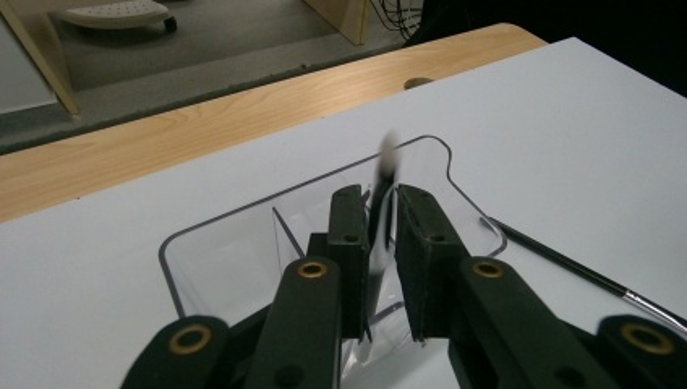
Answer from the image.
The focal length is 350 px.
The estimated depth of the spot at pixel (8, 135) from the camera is 43.7 in.
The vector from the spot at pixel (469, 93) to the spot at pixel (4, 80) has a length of 51.5 in.
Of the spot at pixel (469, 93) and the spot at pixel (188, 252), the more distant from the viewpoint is the spot at pixel (469, 93).
